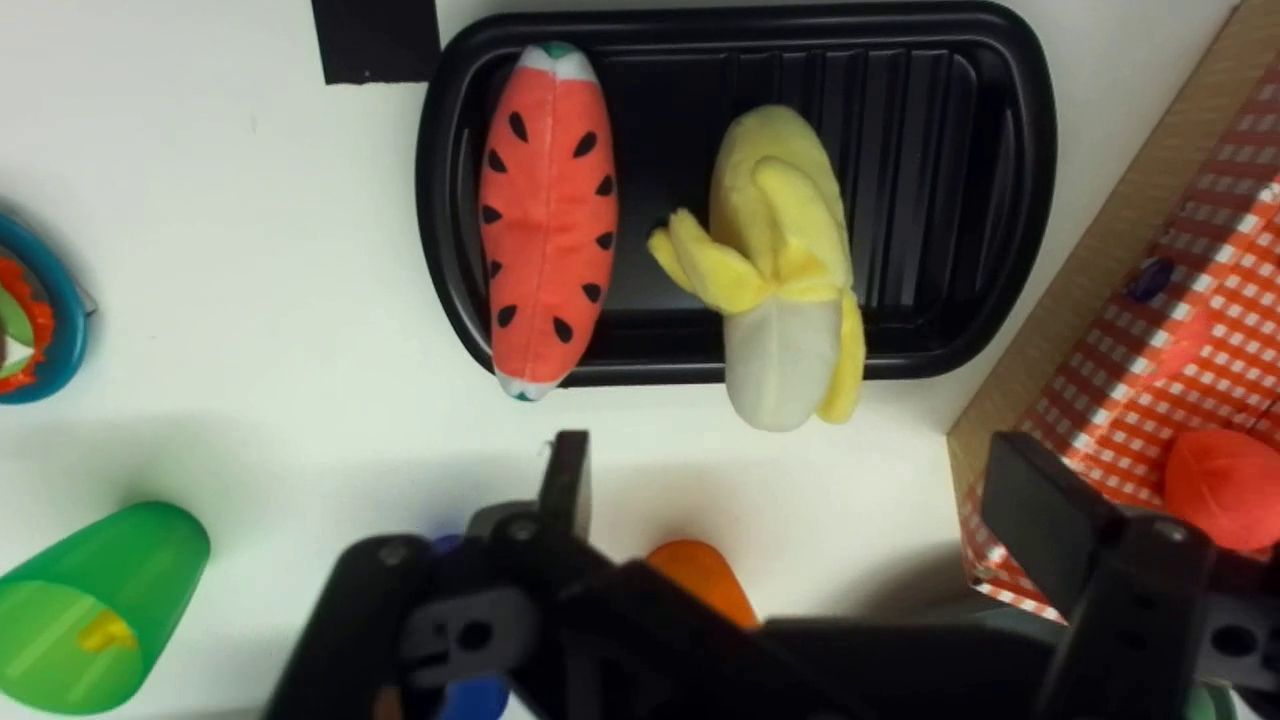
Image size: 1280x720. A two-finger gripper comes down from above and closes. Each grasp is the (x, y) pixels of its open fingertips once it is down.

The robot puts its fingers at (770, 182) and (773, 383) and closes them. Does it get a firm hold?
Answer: No

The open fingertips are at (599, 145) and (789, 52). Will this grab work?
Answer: No

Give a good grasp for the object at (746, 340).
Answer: [[671, 308], [871, 257]]

